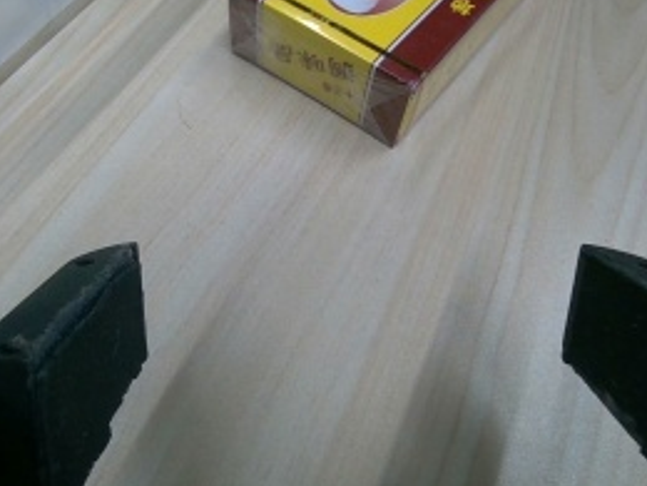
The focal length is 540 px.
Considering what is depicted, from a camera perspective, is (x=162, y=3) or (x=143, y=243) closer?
(x=143, y=243)

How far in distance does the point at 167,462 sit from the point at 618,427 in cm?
9.7

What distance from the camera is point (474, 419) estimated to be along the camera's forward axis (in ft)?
0.385

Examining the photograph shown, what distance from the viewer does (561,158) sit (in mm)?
156

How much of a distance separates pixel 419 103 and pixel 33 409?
4.65 inches

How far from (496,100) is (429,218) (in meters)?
0.050

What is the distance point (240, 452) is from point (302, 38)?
0.334ft

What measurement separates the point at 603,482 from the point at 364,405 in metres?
0.052

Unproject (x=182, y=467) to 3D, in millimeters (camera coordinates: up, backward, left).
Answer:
(-45, -107, 28)

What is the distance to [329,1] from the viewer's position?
142mm

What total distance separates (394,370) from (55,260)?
82 mm

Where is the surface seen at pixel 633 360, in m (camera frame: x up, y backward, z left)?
(-0.017, -0.081, -0.046)

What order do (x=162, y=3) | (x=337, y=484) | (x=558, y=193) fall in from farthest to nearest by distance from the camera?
(x=162, y=3), (x=558, y=193), (x=337, y=484)

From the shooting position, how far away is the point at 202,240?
0.131 metres

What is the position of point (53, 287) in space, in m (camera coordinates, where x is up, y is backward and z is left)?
(-0.006, -0.075, 0.038)

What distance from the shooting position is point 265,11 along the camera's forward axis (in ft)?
0.465

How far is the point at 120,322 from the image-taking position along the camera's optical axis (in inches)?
3.20

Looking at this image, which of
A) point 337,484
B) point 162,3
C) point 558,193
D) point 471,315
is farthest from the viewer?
point 162,3

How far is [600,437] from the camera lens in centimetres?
11.8

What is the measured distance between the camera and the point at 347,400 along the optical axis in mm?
117

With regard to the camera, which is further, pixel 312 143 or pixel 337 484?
pixel 312 143

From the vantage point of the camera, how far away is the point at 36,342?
6.2 centimetres

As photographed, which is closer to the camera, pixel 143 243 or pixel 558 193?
pixel 143 243
